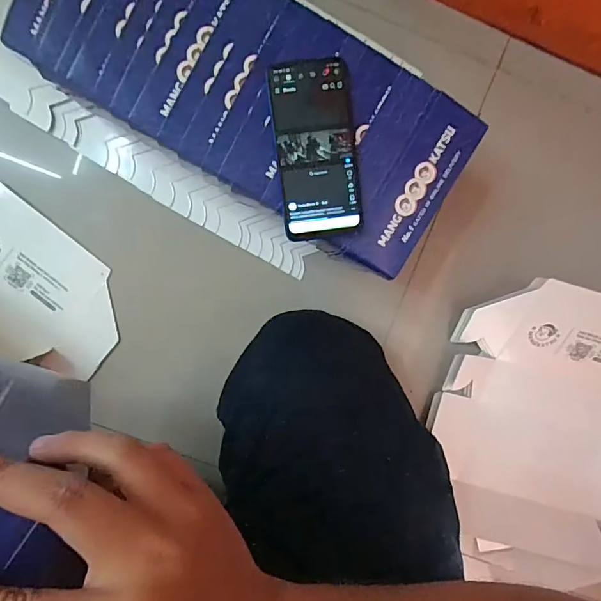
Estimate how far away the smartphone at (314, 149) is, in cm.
42.9
